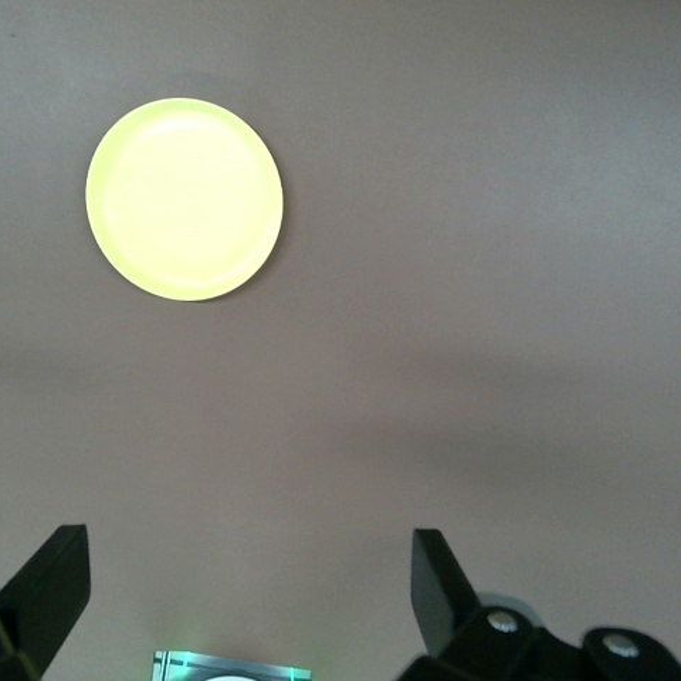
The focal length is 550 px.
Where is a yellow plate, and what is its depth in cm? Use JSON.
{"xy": [183, 195], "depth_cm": 52.6}
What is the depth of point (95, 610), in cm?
64.8
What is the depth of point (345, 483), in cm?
60.4
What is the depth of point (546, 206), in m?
0.53
